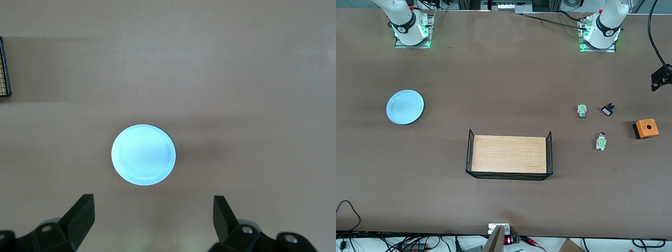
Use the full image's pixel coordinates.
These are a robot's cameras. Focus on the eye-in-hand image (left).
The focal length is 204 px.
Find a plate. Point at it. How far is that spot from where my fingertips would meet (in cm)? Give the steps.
Where the fingertips would meet: at (155, 200), depth ≈ 16.4 cm
Plate: at (143, 155), depth ≈ 60.1 cm
Forward = object depth − fingertip depth = 60.1 − 16.4 = 43.7 cm
Right of the fingertips ≈ -6.5 cm
Down from the fingertips ≈ 2.5 cm
Total distance = √(forward² + right² + down²) = √(43.7² + (-6.5)² + 2.5²) = 44.3 cm
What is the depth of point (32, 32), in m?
0.544
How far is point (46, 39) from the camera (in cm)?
54.7
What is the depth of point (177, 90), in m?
0.570
